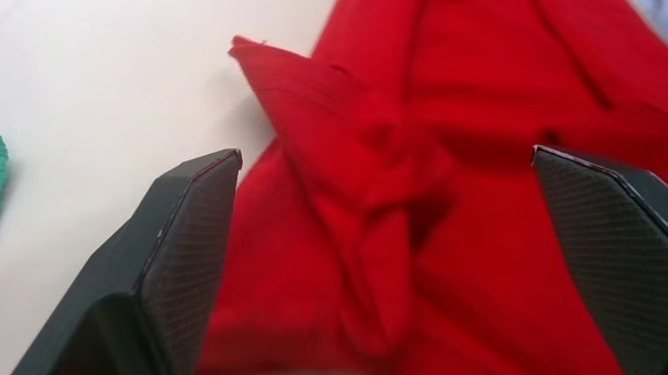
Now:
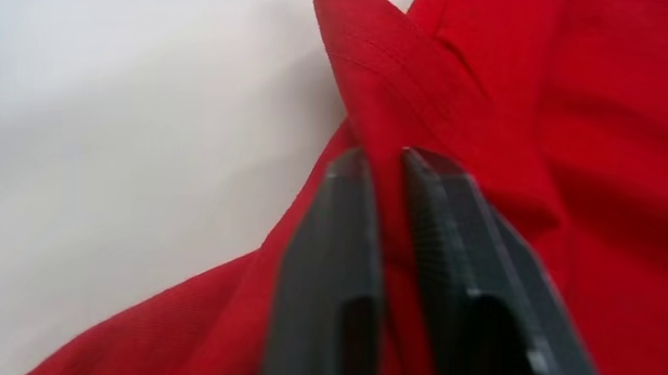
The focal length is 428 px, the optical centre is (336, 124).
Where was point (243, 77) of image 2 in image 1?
[205, 125]
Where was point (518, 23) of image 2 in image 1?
[377, 47]
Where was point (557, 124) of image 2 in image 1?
[414, 102]
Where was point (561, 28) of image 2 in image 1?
[410, 45]
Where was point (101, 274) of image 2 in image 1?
hidden
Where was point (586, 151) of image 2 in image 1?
[433, 112]
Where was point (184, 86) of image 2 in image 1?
[165, 140]
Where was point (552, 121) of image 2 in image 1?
[411, 101]
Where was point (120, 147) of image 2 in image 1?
[129, 188]
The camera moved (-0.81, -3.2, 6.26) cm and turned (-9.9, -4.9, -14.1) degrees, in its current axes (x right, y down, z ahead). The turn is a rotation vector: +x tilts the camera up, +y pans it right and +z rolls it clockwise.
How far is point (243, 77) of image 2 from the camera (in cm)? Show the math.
Same point in image 1: (205, 125)
Lens distortion: small
Without the rotation = (205, 125) rotated by (9.9, 4.9, 14.1) degrees = (254, 24)
Disparity in y = 24 - 77 = -53 px
Pixels from centre = 24 - 124 = -100 px
Depth = (focal length * move down - pixels from centre * move ahead) / disparity = (428 * (-3.2) - (-100) * 6.26) / (-53) = (-1369.6 - (-626)) / (-53) = -743.6 / (-53) = 14.0 cm
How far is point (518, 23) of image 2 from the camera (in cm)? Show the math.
Same point in image 1: (377, 47)
Lens distortion: small
Without the rotation = (377, 47) rotated by (9.9, 4.9, 14.1) degrees = (445, -16)
Disparity in x = 445 - 518 = -73 px
Pixels from centre = 445 - 336 = 109 px
Depth = (focal length * move right - pixels from centre * move ahead) / disparity = (428 * (-0.81) - 109 * 6.26) / (-73) = (-346.68 - 682.34) / (-73) = -1029.02 / (-73) = 14.1 cm
